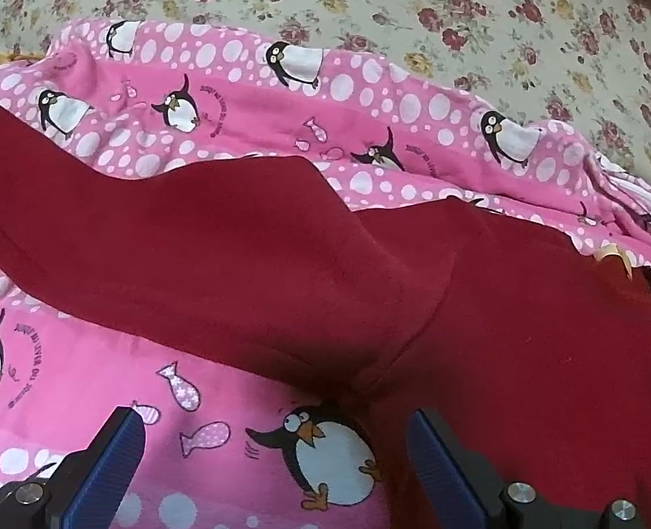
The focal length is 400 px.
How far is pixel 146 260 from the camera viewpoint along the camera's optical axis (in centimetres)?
20.1

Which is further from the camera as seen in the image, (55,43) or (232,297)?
(55,43)

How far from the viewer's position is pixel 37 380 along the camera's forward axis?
15.0 centimetres

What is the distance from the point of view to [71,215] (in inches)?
8.81

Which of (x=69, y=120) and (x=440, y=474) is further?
(x=69, y=120)

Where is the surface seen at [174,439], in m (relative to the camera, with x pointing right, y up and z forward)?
(-0.057, -0.067, 0.133)

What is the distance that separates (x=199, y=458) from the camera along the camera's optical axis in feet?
0.42

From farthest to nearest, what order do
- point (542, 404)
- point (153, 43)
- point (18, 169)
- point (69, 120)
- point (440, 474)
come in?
point (153, 43)
point (69, 120)
point (18, 169)
point (542, 404)
point (440, 474)

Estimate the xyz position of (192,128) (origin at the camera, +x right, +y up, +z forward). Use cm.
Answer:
(-11.7, 12.6, 33.4)

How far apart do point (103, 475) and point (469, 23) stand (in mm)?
416

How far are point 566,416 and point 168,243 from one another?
0.22 m

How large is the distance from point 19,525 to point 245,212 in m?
0.18

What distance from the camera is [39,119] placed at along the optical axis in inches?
10.02

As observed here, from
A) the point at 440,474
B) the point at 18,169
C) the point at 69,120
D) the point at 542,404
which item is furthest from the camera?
the point at 69,120

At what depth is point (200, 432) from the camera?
0.14 metres

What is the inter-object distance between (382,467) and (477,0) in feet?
1.30

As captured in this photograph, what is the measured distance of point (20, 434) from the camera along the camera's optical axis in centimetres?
12.5

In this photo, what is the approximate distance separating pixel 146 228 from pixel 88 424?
0.13 metres

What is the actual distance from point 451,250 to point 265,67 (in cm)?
22.3

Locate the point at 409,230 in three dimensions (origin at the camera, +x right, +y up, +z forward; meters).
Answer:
(0.053, 0.022, 0.246)

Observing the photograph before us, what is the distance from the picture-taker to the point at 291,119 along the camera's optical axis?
32.6 cm

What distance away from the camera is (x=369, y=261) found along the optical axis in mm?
194

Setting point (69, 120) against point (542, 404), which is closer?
point (542, 404)
